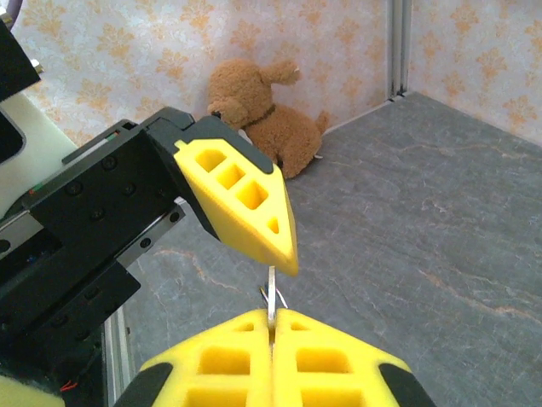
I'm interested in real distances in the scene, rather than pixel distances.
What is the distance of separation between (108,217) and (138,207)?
14mm

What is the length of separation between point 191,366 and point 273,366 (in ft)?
0.052

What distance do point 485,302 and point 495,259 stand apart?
6.6cm

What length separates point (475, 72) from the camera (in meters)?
0.605

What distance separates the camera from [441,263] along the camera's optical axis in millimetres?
434

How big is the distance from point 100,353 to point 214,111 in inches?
15.46

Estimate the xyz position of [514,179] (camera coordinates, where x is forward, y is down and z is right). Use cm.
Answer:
(50.2, -3.7, 37.3)

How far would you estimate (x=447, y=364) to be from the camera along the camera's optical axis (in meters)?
0.351

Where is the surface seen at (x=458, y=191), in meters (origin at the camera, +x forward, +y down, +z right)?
(0.511, -0.019, 0.292)

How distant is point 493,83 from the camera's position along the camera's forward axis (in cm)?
58.0

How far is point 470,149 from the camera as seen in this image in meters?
0.571

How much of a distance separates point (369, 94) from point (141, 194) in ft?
2.477

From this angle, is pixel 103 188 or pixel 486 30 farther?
pixel 486 30

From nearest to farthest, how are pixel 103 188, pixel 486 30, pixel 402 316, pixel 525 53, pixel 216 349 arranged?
pixel 216 349 < pixel 103 188 < pixel 402 316 < pixel 525 53 < pixel 486 30

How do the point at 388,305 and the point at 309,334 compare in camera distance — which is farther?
the point at 388,305

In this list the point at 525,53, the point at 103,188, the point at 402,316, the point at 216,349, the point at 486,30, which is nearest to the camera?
the point at 216,349

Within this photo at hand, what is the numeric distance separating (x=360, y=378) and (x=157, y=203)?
12.6cm

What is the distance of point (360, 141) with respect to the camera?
0.660 metres

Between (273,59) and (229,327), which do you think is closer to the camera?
(229,327)

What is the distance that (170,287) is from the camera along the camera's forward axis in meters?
0.512

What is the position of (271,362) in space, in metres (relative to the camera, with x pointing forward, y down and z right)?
(0.066, 0.031, 0.000)

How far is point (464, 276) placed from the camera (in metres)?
0.414

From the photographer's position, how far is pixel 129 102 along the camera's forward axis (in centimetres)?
59.1
